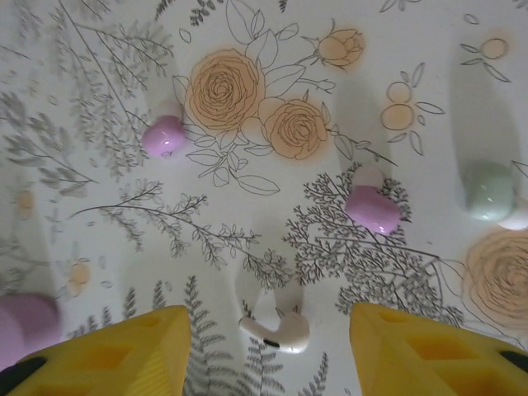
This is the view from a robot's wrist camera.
(1) how far left or right do the fingers have to go to be in line with the white earbud located at (293, 333)
Tell me briefly.
Solution: 0.011 meters right or so.
(2) How should the TCP move vertically in its camera image, up or down, to point straight at the white earbud located at (293, 333)? Answer in a sentence.
Solution: Move down in the image.
(3) By how much should the gripper move forward to bring its tips level with the white earbud located at (293, 333)? Tell me briefly.
Solution: 0.030 meters or so.
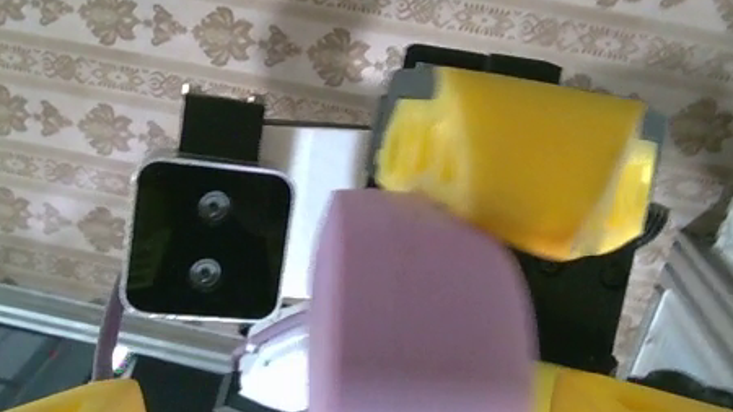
(4) how far left or right do the fingers have to go to be in line with the case located at (417, 344)
Tell me briefly.
Solution: 0.008 meters right or so.
(5) How should the TCP move vertically in its camera image, up or down, to point straight at the case located at (417, 344)? Answer in a sentence.
Solution: Move up in the image.
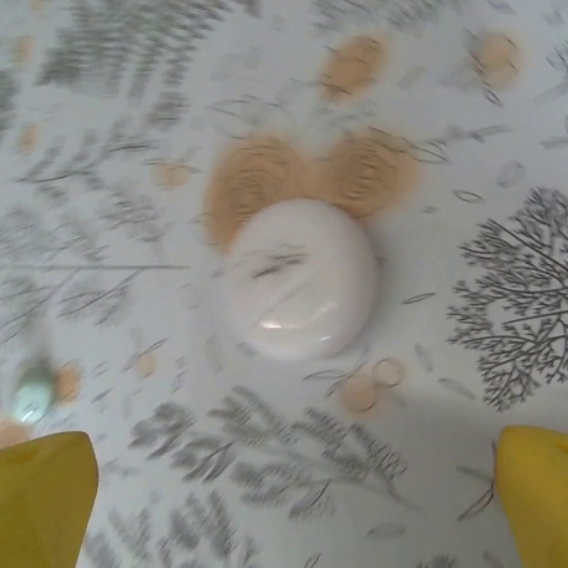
(6) How should the TCP move vertically in its camera image, up or down, to point straight at the white pebble-shaped charging case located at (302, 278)? Answer in a sentence.
Solution: Move up in the image.
